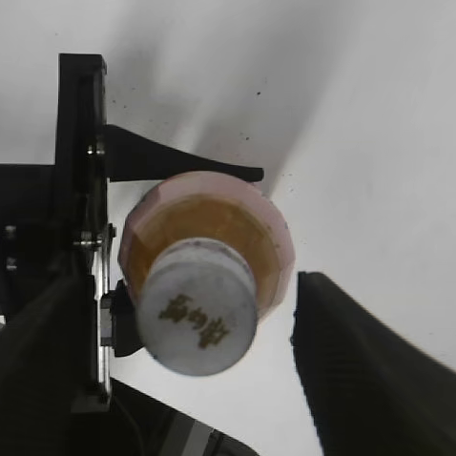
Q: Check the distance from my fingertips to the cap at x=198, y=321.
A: 1.9 centimetres
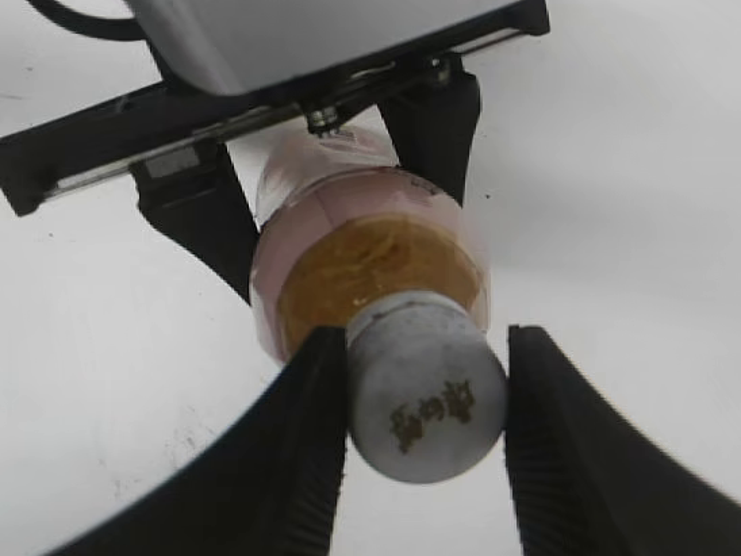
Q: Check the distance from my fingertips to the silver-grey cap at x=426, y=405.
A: 1.8 centimetres
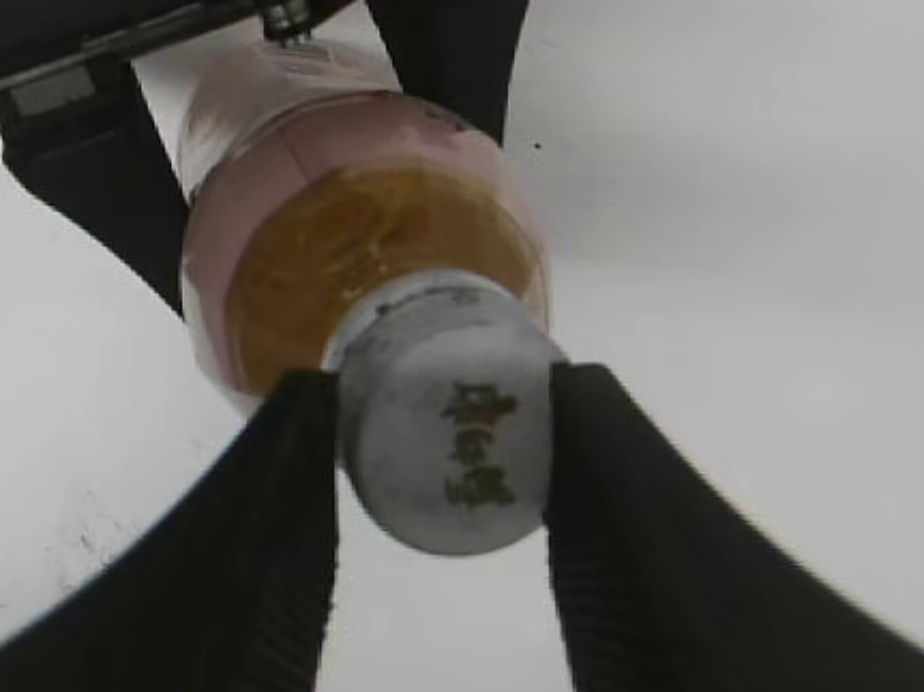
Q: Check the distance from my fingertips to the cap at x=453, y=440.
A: 1.2 centimetres
